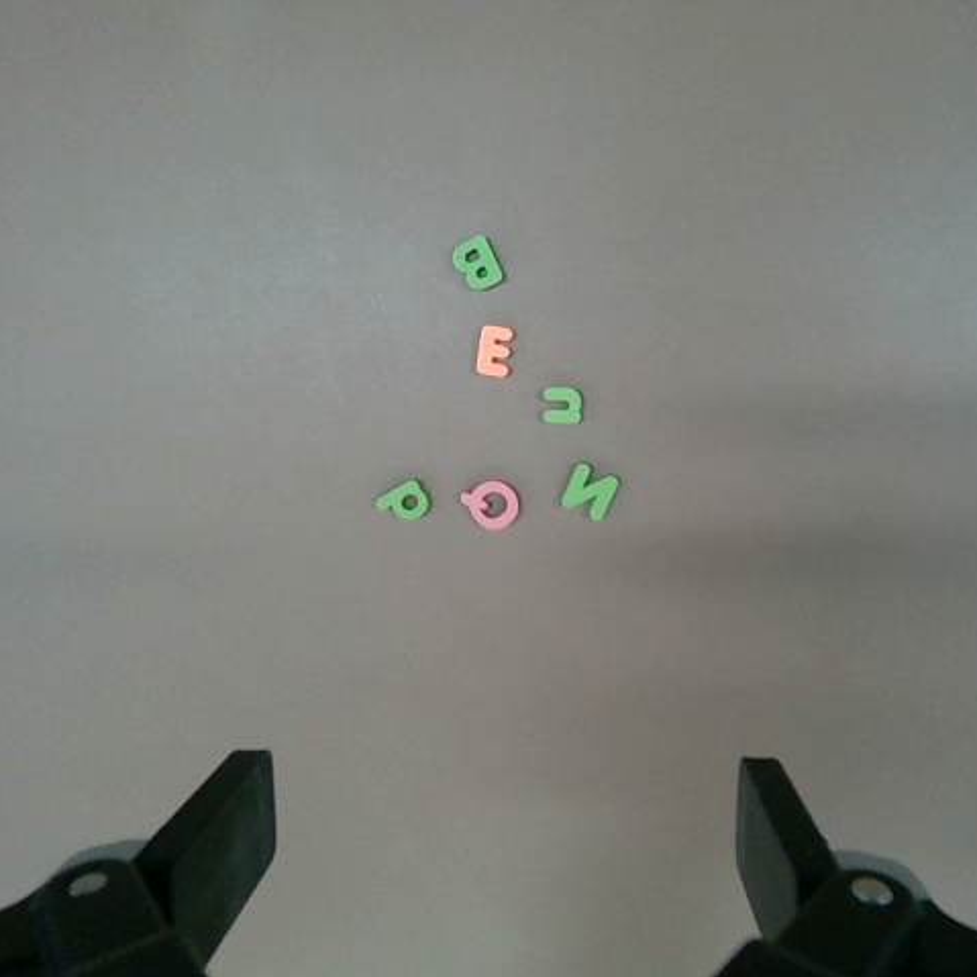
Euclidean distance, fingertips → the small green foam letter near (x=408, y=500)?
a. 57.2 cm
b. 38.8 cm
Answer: b.
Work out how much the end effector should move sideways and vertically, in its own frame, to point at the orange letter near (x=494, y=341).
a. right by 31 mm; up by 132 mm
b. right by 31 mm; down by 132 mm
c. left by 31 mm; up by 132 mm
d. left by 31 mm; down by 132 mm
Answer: c.
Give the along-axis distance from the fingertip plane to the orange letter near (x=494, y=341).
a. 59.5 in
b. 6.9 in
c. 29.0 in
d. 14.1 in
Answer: d.
